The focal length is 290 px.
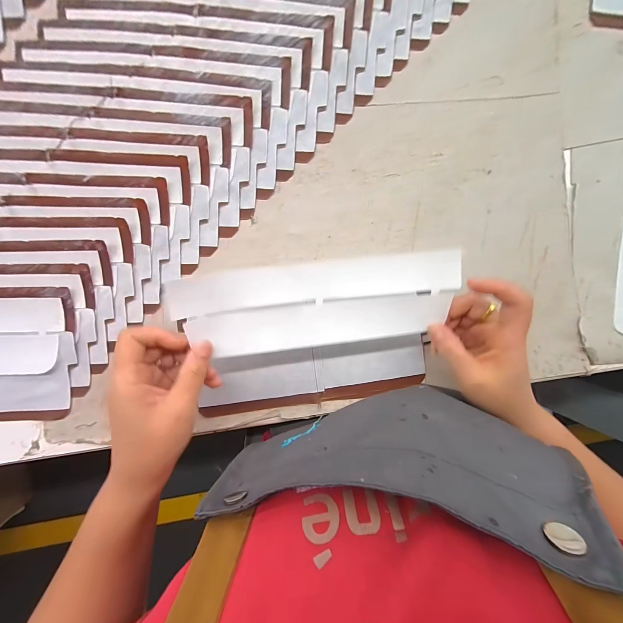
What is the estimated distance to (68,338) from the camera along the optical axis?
268 mm

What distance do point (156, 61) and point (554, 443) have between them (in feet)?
1.544

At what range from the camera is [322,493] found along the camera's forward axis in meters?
0.165

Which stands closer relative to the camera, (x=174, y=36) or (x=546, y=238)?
(x=174, y=36)

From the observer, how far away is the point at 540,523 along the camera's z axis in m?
0.136

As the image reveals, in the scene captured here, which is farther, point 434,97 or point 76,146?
point 434,97

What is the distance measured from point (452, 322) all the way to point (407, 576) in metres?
0.182

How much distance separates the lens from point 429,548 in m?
0.138

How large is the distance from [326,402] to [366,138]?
0.263 m

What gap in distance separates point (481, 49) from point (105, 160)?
0.373 metres

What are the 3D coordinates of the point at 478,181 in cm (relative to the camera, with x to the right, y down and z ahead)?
(16.9, -13.2, 29.2)

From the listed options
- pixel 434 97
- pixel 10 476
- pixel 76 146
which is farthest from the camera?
pixel 10 476

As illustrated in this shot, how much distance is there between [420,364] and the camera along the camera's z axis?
29.3 cm

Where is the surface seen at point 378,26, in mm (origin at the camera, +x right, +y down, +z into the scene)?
(64, -269, 272)

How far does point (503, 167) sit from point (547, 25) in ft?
0.472

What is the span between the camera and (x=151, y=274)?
0.273 m

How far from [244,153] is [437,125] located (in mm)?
192

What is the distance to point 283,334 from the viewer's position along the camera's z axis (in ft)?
0.793

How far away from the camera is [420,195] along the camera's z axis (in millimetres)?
289

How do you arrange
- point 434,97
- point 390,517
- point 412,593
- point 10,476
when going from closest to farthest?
1. point 412,593
2. point 390,517
3. point 434,97
4. point 10,476

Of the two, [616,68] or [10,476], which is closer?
[616,68]

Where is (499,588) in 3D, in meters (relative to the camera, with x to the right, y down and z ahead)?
(0.082, 0.121, 0.126)

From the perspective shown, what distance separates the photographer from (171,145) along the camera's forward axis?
25.6 cm
